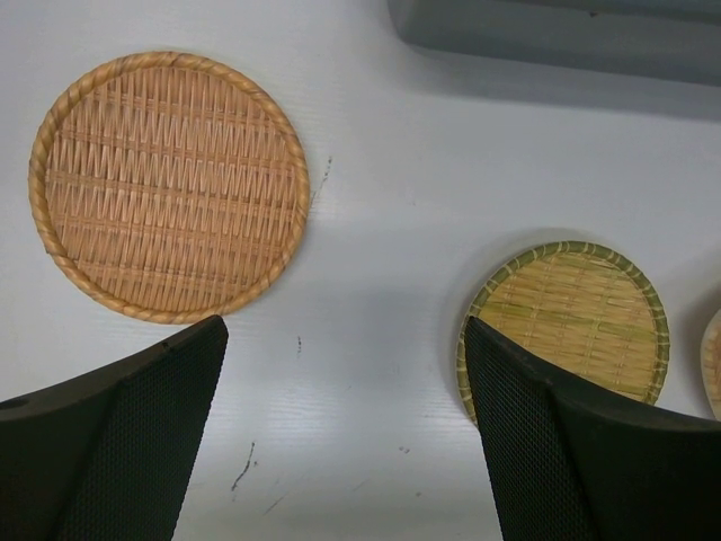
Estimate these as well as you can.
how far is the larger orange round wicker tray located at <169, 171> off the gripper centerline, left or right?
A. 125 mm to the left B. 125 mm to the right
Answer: A.
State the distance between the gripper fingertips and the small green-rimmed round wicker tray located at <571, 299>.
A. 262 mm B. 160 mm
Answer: A.
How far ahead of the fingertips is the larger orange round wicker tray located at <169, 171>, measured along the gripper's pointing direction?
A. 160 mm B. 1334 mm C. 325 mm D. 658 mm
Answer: A.
